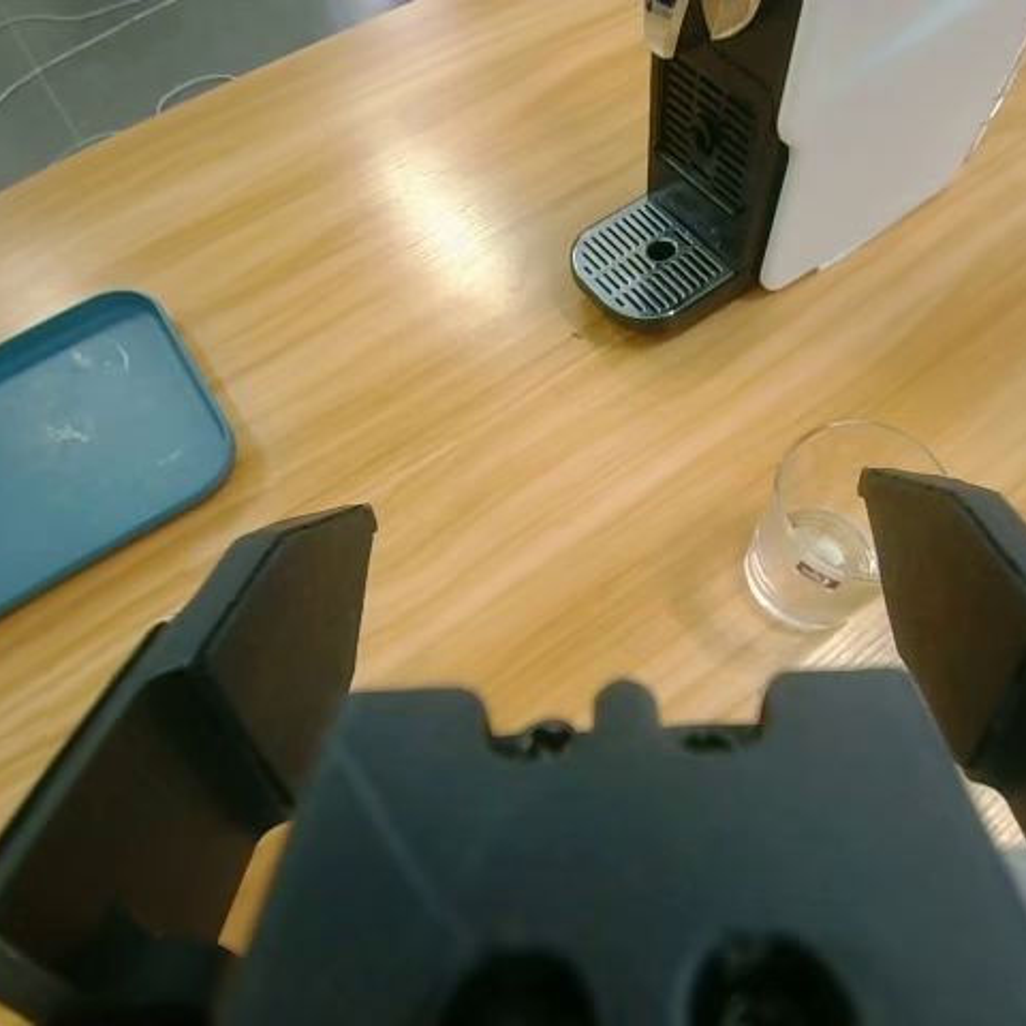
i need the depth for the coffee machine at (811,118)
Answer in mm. 288 millimetres
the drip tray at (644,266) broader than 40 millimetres yes
